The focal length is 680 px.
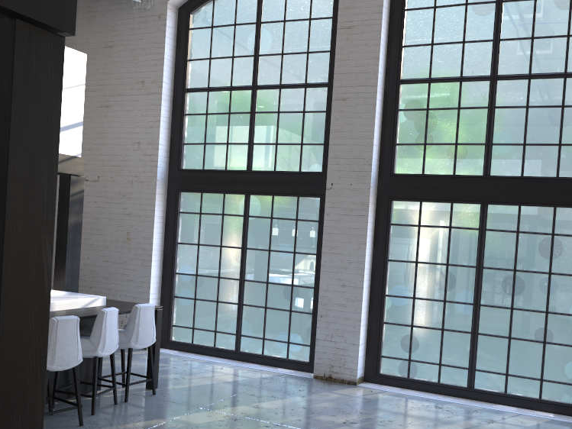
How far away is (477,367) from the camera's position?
763 cm

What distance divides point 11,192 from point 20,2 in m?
0.43

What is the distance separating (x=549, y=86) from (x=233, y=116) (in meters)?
3.90

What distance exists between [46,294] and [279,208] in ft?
23.4

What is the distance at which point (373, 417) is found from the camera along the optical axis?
650 centimetres

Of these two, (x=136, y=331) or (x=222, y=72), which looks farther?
(x=222, y=72)

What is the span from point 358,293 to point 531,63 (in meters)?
3.16

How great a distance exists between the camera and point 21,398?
62.5 inches

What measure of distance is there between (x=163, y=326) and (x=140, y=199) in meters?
1.79

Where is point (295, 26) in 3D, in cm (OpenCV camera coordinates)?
(12, -240, 879)

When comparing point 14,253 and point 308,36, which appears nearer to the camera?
point 14,253

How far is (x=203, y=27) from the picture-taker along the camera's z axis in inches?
369

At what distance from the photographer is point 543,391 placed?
733 cm

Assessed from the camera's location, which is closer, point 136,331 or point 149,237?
point 136,331

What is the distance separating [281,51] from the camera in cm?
886

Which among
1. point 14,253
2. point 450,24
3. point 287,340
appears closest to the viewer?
point 14,253

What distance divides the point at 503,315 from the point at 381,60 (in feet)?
10.6

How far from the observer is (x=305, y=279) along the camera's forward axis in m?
8.57

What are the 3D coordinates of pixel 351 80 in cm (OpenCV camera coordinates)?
(77, -157, 809)

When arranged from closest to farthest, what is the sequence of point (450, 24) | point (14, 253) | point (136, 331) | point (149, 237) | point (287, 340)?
point (14, 253) → point (136, 331) → point (450, 24) → point (287, 340) → point (149, 237)

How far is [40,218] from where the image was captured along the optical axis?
5.32ft

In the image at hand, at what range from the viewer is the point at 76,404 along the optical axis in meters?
5.59

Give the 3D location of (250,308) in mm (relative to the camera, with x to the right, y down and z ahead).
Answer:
(-464, 1233, 8864)
